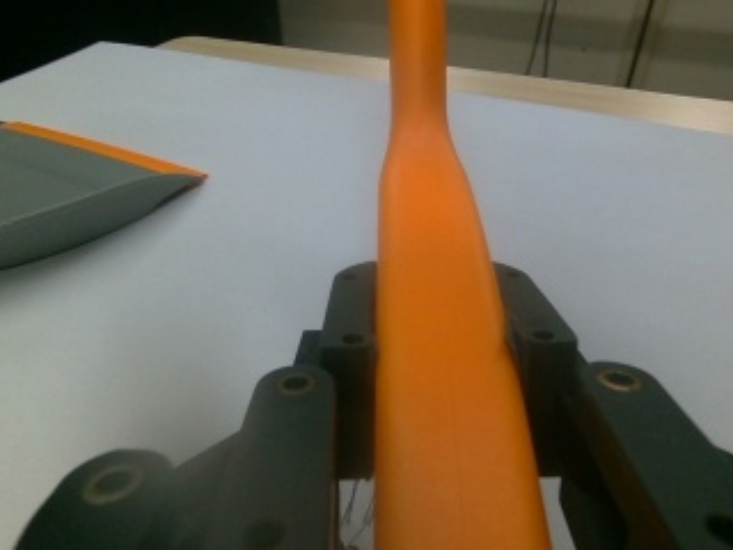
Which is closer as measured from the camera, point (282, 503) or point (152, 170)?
point (282, 503)

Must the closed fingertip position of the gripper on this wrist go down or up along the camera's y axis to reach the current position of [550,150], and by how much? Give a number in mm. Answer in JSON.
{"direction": "up", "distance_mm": 79}

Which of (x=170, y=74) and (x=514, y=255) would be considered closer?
(x=514, y=255)

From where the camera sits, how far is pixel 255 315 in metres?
0.198

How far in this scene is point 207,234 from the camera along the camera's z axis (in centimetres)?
24.2

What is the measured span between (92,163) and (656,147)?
0.323m

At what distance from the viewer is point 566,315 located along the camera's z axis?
0.610ft

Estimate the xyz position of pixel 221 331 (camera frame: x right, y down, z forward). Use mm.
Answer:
(-56, 22, 193)

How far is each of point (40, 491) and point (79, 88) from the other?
358 millimetres

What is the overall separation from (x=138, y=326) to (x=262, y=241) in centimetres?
6.5

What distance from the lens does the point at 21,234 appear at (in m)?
0.216

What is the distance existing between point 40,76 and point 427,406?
49.4cm

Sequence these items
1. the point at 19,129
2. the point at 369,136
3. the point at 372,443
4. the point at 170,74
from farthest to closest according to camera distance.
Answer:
the point at 170,74 → the point at 19,129 → the point at 369,136 → the point at 372,443

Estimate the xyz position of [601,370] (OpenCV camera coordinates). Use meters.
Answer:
(0.034, 0.014, 0.070)

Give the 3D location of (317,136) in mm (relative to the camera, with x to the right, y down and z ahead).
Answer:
(-30, -86, 310)

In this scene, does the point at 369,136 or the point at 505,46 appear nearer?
the point at 369,136

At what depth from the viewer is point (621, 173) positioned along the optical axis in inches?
10.04

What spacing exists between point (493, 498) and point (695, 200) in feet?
0.767

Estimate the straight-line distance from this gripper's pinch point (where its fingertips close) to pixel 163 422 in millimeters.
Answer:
103

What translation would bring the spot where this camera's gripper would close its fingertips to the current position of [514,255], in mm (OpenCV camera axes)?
(52, -17, 102)

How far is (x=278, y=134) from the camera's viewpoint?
0.318 meters

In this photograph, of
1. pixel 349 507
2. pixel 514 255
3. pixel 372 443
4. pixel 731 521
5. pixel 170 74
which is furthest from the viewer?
pixel 170 74

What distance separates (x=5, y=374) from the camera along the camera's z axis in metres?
0.185

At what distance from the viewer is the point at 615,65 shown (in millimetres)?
1230

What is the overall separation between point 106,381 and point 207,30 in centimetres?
106.9

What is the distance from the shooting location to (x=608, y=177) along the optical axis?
254 mm

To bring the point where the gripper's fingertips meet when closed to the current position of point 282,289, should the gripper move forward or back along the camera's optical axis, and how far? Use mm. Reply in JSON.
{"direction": "forward", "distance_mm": 96}
